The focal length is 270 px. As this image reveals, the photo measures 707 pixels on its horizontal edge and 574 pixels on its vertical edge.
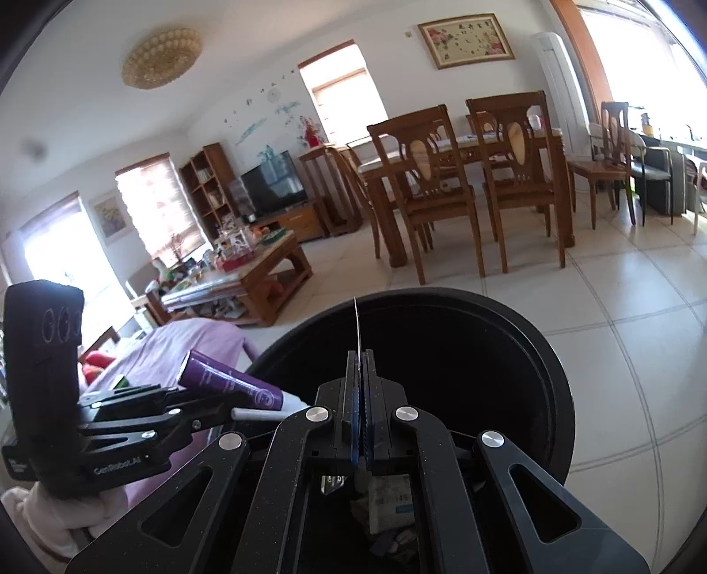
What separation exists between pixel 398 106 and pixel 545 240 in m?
2.346

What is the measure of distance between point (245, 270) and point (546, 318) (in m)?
1.891

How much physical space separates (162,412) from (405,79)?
360.2 centimetres

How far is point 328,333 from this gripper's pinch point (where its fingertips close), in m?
0.173

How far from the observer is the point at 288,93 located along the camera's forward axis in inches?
114.43

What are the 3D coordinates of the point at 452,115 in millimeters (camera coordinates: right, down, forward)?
(1147, -2124, 2561)

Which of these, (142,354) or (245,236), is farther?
(245,236)

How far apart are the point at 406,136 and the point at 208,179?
3.717 metres

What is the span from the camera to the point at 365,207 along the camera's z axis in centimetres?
209.2

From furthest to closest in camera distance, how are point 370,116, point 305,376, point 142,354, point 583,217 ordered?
1. point 370,116
2. point 583,217
3. point 142,354
4. point 305,376

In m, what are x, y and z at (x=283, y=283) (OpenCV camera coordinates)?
(-0.608, -0.108, 2.288)

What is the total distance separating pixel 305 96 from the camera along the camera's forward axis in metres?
2.884

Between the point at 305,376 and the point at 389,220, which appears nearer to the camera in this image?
the point at 305,376

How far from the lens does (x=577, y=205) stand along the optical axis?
5.996 feet

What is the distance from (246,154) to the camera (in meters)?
3.584

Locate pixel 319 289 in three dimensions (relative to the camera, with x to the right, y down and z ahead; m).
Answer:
(-0.282, -0.056, 2.195)

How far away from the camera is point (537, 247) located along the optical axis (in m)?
1.571

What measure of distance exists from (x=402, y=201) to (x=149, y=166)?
13.844 feet

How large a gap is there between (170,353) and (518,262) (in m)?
1.800

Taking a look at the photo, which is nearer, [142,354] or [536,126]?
[142,354]

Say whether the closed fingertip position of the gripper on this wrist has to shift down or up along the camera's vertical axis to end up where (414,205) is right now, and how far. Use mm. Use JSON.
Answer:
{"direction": "up", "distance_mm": 571}

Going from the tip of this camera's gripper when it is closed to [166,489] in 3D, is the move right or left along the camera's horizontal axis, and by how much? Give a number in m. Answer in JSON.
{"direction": "left", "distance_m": 0.049}

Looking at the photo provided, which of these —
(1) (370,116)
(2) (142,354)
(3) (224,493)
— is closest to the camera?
(3) (224,493)

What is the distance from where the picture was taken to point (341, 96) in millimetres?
2839

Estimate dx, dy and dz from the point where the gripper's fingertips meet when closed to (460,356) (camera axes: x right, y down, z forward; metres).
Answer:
(0.099, 0.021, 0.114)

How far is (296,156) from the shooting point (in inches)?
133.36

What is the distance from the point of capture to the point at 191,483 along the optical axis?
49 millimetres
